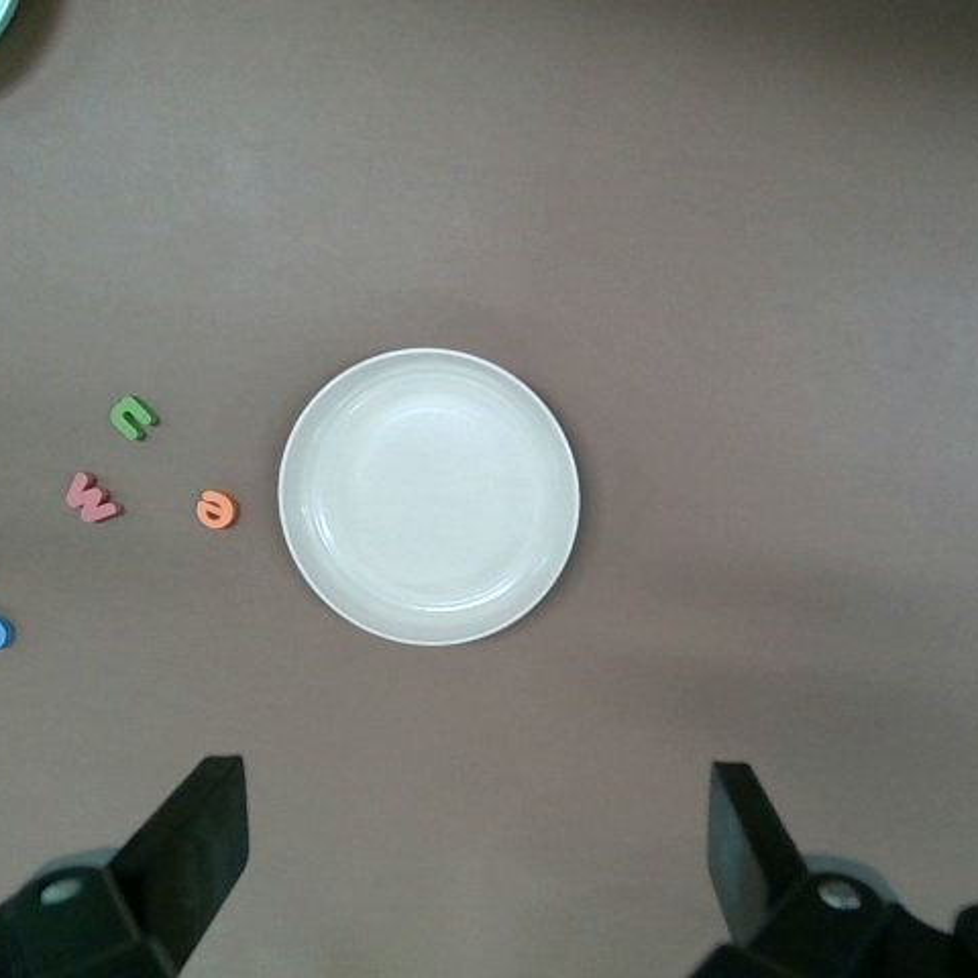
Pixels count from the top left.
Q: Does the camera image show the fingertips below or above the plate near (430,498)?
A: below
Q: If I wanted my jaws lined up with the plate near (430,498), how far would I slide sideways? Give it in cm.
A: 5.8 left
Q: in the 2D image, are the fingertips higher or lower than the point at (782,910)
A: higher
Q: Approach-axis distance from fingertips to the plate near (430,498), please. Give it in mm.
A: 378
